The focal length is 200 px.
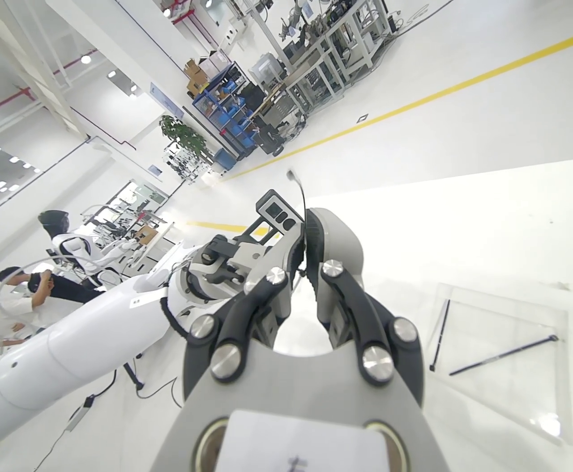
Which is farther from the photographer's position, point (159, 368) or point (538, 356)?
point (159, 368)

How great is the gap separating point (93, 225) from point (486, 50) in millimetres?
6918

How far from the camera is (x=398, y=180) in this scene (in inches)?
55.86

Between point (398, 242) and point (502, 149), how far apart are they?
48.97 inches

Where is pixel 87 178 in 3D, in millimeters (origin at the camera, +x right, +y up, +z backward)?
(-5252, 1027, -4855)

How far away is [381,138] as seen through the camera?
6.174 feet

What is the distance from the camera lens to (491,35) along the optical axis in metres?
1.727

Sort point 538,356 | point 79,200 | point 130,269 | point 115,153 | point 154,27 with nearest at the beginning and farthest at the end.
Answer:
point 538,356, point 130,269, point 154,27, point 79,200, point 115,153

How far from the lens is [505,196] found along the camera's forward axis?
0.930ft

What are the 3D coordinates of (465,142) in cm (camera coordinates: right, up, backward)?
(101.7, 49.1, -125.4)

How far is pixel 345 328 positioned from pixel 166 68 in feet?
18.719

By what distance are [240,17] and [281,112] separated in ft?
4.781

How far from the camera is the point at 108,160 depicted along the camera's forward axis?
5.212m

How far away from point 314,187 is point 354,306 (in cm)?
208.7

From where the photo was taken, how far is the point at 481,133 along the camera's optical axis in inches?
48.02

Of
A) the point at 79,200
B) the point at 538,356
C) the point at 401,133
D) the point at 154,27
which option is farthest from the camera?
the point at 79,200

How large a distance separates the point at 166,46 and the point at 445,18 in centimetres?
481.6

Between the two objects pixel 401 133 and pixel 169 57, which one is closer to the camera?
pixel 401 133

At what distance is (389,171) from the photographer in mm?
1533

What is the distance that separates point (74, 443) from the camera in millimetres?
1902

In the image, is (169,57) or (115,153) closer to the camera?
(169,57)

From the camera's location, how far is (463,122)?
4.496ft

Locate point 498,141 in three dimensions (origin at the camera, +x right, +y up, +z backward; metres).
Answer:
(1.094, 0.449, -1.123)
